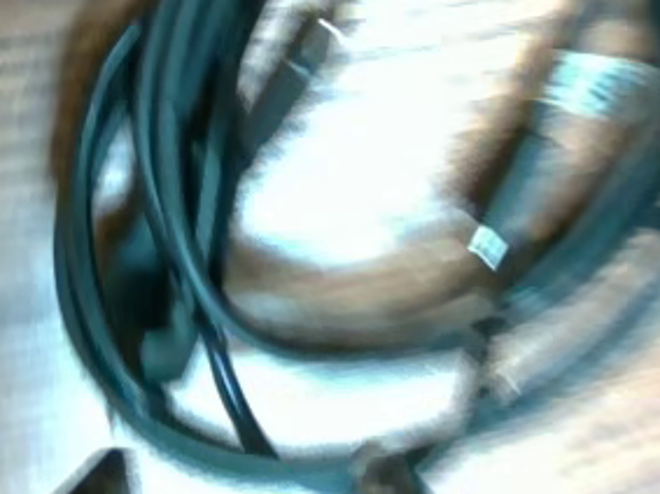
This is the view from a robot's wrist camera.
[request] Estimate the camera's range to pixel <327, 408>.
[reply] It's 0.190 metres away.
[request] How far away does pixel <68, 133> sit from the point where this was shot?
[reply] About 0.134 metres from the camera.
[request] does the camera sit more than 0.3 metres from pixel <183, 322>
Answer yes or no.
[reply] No.
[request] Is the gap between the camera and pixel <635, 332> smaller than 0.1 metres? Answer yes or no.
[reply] No.
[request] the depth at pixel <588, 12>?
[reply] Roughly 0.148 metres.
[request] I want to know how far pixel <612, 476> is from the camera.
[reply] Close to 0.236 metres.
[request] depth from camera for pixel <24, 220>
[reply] Its depth is about 0.141 metres.
